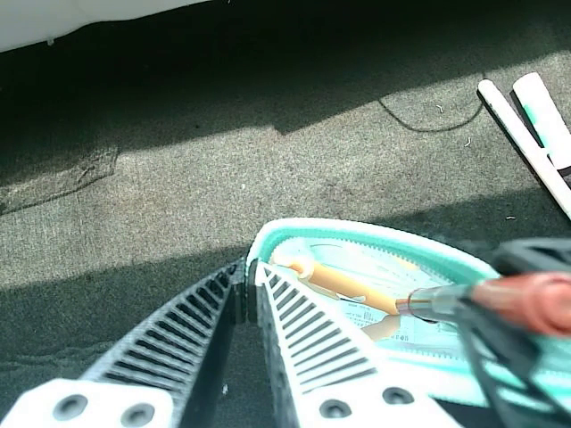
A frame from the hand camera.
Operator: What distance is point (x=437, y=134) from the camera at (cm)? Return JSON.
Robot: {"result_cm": 25.5}
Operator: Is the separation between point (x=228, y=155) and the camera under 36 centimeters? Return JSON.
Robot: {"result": true}
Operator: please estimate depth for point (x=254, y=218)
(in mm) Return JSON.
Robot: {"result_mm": 261}
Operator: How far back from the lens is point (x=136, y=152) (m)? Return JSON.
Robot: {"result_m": 0.260}
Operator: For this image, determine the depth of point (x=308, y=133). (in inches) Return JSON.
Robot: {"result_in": 10.1}
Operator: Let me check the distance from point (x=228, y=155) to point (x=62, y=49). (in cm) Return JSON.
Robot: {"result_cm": 12.4}
